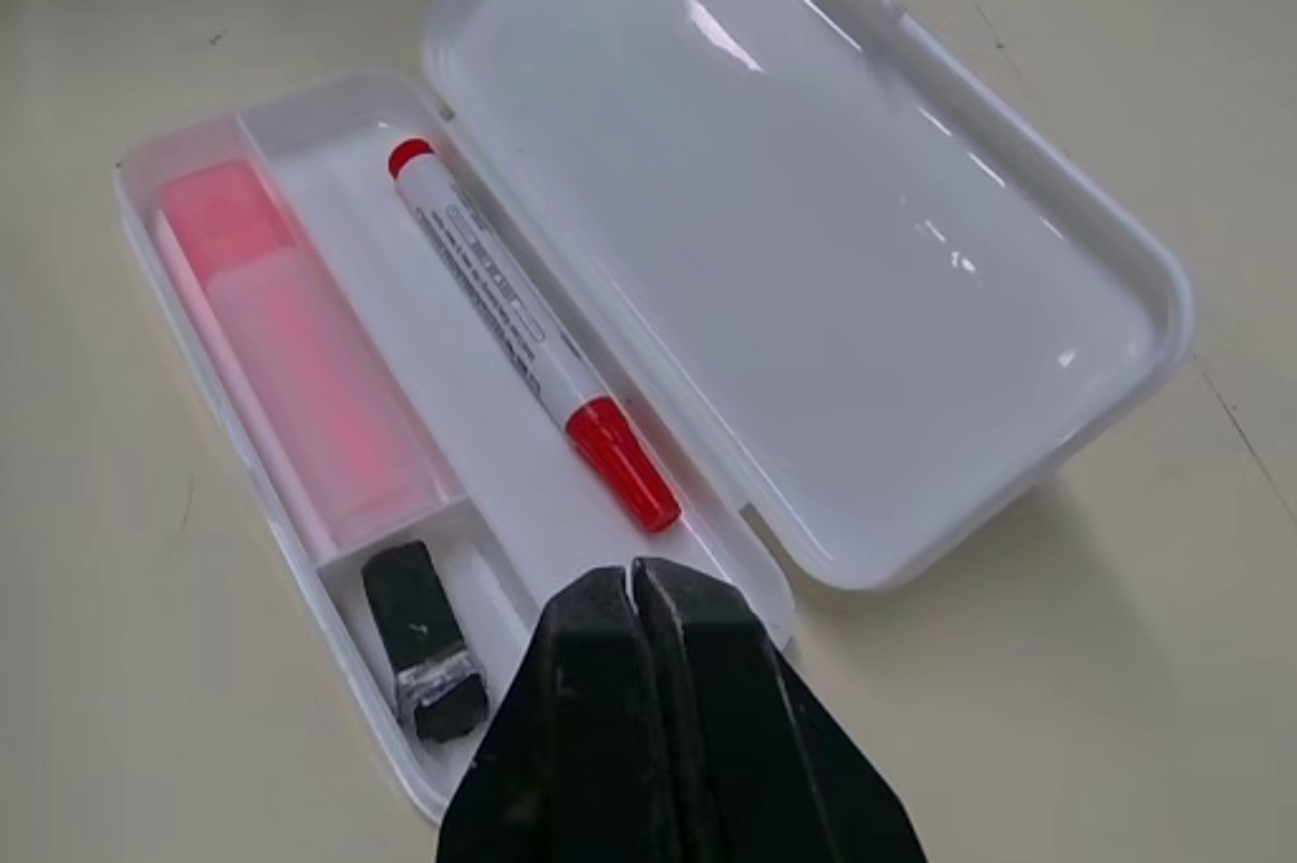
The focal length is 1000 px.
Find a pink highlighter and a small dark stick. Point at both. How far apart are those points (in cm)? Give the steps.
Pink highlighter: pixel (334, 430), depth ≈ 22.1 cm
Small dark stick: pixel (440, 695), depth ≈ 18.9 cm
Offset across the image ≈ 5.9 cm
Depth offset = 22.1 - 18.9 = 3.2 cm
Total distance = √(offset across the image² + depth offset²) = √(5.9² + 3.2²) = 6.7 cm
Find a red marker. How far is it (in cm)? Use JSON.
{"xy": [553, 367], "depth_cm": 23.2}
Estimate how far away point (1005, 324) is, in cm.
18.7
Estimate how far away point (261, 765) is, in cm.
19.5
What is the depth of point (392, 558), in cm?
20.4
